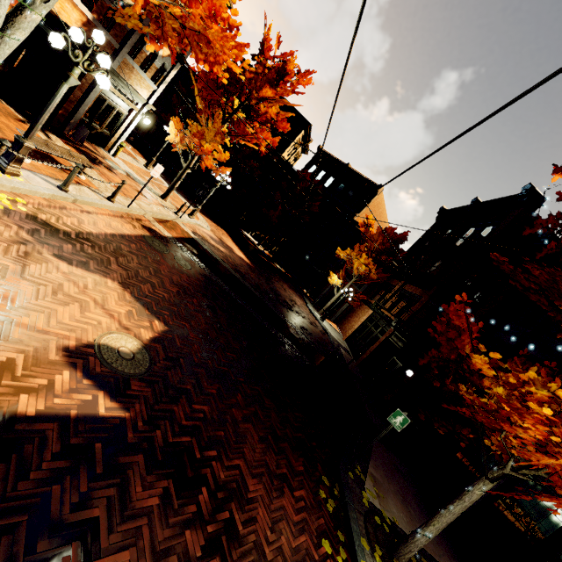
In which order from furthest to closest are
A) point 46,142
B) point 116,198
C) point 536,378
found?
point 116,198 → point 46,142 → point 536,378

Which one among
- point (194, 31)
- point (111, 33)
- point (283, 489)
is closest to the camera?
point (283, 489)

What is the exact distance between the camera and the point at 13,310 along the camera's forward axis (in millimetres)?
3986

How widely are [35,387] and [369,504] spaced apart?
7.11 m

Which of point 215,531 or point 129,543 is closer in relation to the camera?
point 129,543

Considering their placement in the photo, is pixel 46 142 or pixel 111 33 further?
pixel 111 33

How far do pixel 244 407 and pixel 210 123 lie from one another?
15.2 m

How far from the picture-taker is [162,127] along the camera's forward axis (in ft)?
115

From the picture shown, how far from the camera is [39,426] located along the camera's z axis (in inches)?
123

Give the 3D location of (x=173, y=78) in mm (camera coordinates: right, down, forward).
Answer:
(-13087, -24626, 34188)

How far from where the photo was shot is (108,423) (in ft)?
12.2

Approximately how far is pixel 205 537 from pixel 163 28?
917cm

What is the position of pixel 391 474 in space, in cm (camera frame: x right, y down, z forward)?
(348, 611, 887)

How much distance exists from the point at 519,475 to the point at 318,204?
29.4 m

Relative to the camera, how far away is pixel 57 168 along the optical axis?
28.4 feet

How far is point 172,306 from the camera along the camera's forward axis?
738 cm

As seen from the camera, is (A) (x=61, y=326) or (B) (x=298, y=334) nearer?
(A) (x=61, y=326)

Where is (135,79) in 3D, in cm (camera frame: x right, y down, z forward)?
(-681, -945, 1317)

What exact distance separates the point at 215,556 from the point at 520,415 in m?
4.22

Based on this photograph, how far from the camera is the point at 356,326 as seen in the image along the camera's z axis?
23906 millimetres

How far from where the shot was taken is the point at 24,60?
34.5 ft

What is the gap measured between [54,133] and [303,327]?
14.6 m

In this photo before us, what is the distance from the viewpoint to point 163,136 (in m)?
35.2
